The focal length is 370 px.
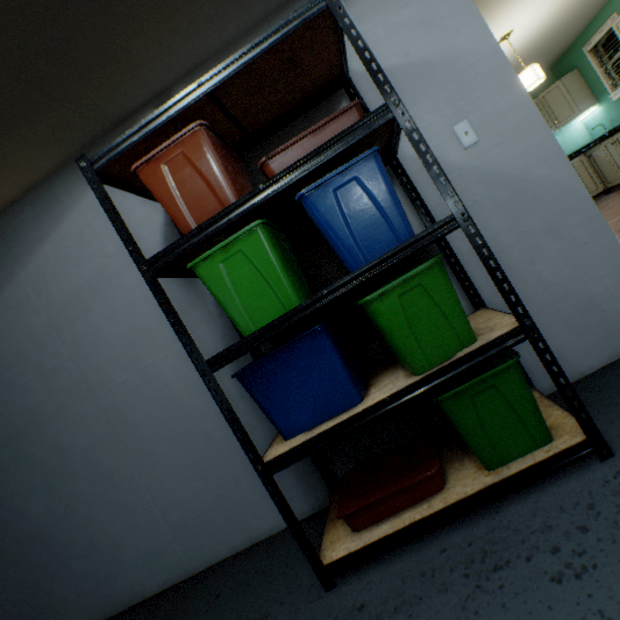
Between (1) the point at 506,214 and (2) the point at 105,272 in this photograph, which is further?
(2) the point at 105,272

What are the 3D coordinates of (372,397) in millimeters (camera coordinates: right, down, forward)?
(259, 350, 1505)

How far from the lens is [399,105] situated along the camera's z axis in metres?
1.30

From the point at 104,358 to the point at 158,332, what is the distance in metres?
0.39

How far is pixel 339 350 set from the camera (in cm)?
153

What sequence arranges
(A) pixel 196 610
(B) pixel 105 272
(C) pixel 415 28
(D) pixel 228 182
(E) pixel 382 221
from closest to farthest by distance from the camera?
(E) pixel 382 221
(D) pixel 228 182
(C) pixel 415 28
(A) pixel 196 610
(B) pixel 105 272

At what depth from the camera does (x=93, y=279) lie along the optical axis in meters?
2.28

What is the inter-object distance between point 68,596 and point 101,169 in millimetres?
2626

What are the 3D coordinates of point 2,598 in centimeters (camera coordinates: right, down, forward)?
(-197, 185, 259)

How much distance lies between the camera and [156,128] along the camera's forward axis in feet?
4.85

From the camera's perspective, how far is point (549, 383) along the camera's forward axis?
73.5 inches

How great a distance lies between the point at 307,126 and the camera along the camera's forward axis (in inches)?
77.7

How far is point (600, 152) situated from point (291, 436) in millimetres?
7124

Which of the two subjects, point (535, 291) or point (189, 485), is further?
point (189, 485)

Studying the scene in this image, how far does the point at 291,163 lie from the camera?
147cm

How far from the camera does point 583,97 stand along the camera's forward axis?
6.00 m

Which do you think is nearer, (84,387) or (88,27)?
(88,27)

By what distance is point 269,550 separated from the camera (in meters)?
2.06

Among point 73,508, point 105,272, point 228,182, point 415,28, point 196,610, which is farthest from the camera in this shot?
point 73,508

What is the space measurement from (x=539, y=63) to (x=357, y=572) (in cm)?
764

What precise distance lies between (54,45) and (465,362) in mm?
2082

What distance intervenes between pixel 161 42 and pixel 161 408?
193cm

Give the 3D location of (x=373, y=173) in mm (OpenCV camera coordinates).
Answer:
(246, -517, 1379)
